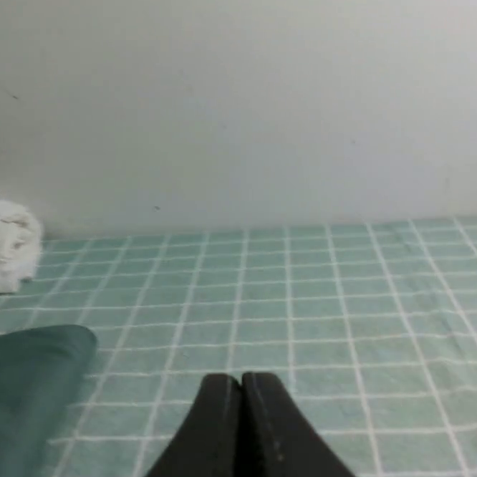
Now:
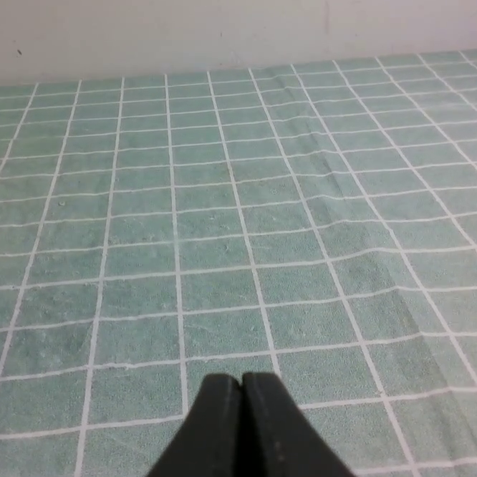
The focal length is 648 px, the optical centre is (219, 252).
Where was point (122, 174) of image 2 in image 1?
[242, 326]
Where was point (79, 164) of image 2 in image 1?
[203, 314]
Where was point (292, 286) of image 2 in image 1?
[411, 457]
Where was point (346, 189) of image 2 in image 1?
[467, 352]
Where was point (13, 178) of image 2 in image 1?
[142, 326]
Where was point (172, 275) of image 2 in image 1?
hidden
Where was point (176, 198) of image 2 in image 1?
[294, 353]
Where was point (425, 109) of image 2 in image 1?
out of view
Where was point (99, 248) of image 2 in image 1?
hidden
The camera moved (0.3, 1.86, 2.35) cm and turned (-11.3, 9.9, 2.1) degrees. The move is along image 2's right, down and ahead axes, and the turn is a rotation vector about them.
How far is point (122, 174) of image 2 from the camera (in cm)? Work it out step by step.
In image 1: (242, 326)
Lens distortion: small
With the camera's turn undone = (242, 326) rotated by (11.3, -9.9, -2.1) degrees = (130, 199)
Shift in y = 199 − 174 = 25 px
Pixels from centre = 199 − 252 = -53 px
Depth = (focal length × move down − pixels from centre × move ahead) ÷ shift = (648 × 1.86 − (-53) × 2.35) ÷ 25 = (1205.28 − (-124.55)) ÷ 25 = 1329.83 ÷ 25 = 53.2 cm
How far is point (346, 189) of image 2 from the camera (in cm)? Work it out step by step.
In image 1: (467, 352)
Lens distortion: small
With the camera's turn undone = (467, 352) rotated by (11.3, -9.9, -2.1) degrees = (345, 215)
Shift in y = 215 − 189 = 26 px
Pixels from centre = 215 − 252 = -37 px
Depth = (focal length × move down − pixels from centre × move ahead) ÷ shift = (648 × 1.86 − (-37) × 2.35) ÷ 26 = (1205.28 − (-86.95)) ÷ 26 = 1292.23 ÷ 26 = 49.7 cm
